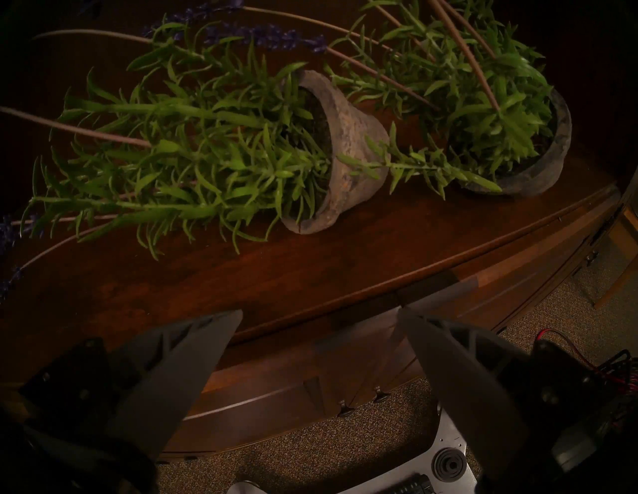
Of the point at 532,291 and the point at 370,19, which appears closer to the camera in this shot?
the point at 370,19

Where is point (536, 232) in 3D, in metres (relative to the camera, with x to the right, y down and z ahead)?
(0.184, -0.014, 0.179)

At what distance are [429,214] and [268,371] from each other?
0.158 m

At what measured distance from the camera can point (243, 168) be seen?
0.097 metres

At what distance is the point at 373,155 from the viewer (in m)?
0.134

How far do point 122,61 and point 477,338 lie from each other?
378 mm

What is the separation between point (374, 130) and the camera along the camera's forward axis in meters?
0.144

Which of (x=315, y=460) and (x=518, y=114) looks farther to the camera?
(x=315, y=460)

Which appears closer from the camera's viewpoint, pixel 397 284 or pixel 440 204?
pixel 397 284

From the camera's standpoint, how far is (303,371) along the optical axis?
0.152 metres

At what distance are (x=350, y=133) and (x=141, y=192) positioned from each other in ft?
0.312

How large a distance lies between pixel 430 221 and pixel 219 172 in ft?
0.494

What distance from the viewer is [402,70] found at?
5.40 inches

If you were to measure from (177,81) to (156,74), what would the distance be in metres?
0.230

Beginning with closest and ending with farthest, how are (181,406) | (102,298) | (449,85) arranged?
(181,406) < (449,85) < (102,298)

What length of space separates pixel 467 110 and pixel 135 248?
23.1cm

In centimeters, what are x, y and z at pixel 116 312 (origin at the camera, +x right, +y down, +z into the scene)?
(-13.2, 4.2, 13.9)

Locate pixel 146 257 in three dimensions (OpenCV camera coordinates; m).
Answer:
(-0.127, 0.007, 0.166)

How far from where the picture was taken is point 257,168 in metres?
0.101

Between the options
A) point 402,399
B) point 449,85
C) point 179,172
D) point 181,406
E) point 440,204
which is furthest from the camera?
point 402,399

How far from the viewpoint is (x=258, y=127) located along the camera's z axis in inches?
4.13

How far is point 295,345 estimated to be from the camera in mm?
133

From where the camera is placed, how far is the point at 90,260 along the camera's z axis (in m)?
0.167
